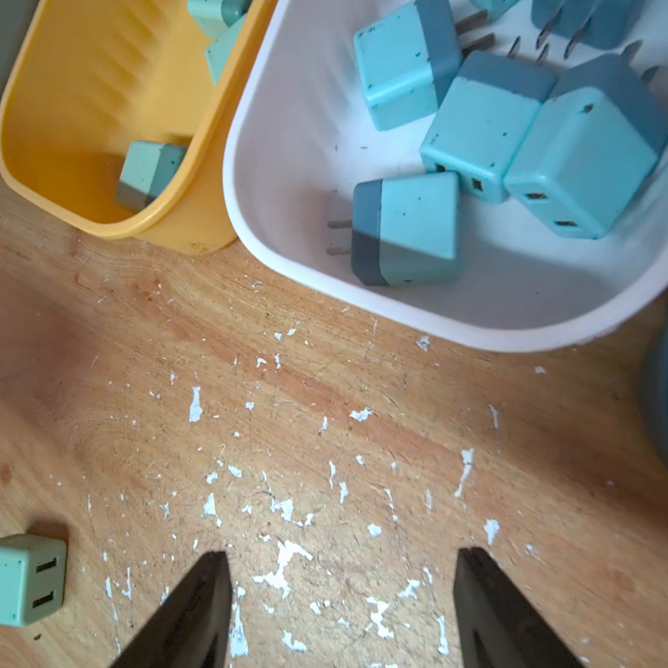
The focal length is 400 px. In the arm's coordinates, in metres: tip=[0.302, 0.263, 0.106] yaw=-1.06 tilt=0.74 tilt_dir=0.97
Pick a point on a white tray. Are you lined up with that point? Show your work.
White tray: at (285, 146)
Where the gripper would land if lowered vertically: (419, 503)
Gap right in the image ~ -0.054 m
Gap up in the image ~ 0.156 m
Image right, in the arm's axes = (cos(yaw), sin(yaw)) = (cos(-1.06), sin(-1.06)) = (0.489, -0.872)
Image up, in the arm's axes = (-sin(yaw), cos(yaw)) = (0.872, 0.489)
Move = gap right * image right + gap up * image up = -0.054 * (0.489, -0.872) + 0.156 * (0.872, 0.489) = (0.110, 0.123) m
Target = tip + move = (0.302, 0.263) + (0.110, 0.123) = (0.412, 0.386) m
Distance to move = sqrt(0.110**2 + 0.123**2) = 0.165 m
Lined up (within 0.02 m)? 0.165 >= 0.02, so no
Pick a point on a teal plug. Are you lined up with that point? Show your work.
Teal plug: at (21, 564)
Where the gripper would land if lowered vertically: (419, 503)
Gap right in the image ~ -0.228 m
Gap up in the image ~ -0.044 m
Image right, in the arm's axes = (cos(yaw), sin(yaw)) = (cos(-1.06), sin(-1.06)) = (0.489, -0.872)
Image up, in the arm's axes = (-sin(yaw), cos(yaw)) = (0.872, 0.489)
Move = gap right * image right + gap up * image up = -0.228 * (0.489, -0.872) + (-0.044) * (0.872, 0.489) = (-0.150, 0.177) m
Target = tip + move = (0.302, 0.263) + (-0.150, 0.177) = (0.152, 0.440) m
Distance to move = sqrt((-0.150)**2 + 0.177**2) = 0.232 m
Lined up (within 0.02 m)? 0.232 >= 0.02, so no
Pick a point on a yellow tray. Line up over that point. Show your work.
Yellow tray: at (108, 82)
Where the gripper would land if lowered vertically: (419, 503)
Gap right in the image ~ -0.201 m
Gap up in the image ~ 0.245 m
Image right, in the arm's axes = (cos(yaw), sin(yaw)) = (cos(-1.06), sin(-1.06)) = (0.489, -0.872)
Image up, in the arm's axes = (-sin(yaw), cos(yaw)) = (0.872, 0.489)
Move = gap right * image right + gap up * image up = -0.201 * (0.489, -0.872) + 0.245 * (0.872, 0.489) = (0.115, 0.295) m
Target = tip + move = (0.302, 0.263) + (0.115, 0.295) = (0.417, 0.558) m
Distance to move = sqrt(0.115**2 + 0.295**2) = 0.317 m
Lined up to begin with (within 0.02 m)? 0.317 >= 0.02, so no
